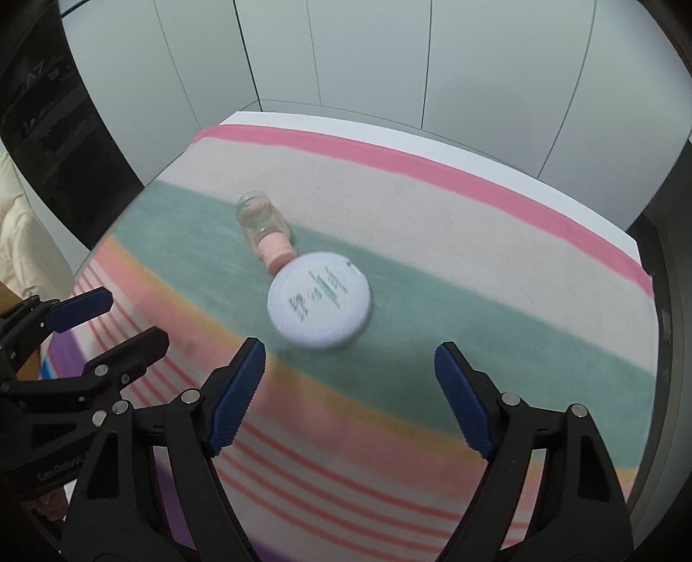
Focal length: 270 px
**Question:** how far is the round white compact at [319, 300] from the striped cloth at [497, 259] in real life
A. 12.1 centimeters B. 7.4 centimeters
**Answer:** A

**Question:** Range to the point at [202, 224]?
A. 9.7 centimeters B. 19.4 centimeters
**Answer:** B

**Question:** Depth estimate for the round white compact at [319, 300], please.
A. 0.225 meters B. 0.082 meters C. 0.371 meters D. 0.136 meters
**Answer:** D

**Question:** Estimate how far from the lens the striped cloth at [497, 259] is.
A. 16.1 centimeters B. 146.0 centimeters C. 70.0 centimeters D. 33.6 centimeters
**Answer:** A

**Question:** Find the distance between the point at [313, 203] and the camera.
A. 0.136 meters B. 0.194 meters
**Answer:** B

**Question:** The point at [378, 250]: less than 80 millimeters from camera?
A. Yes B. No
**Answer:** B

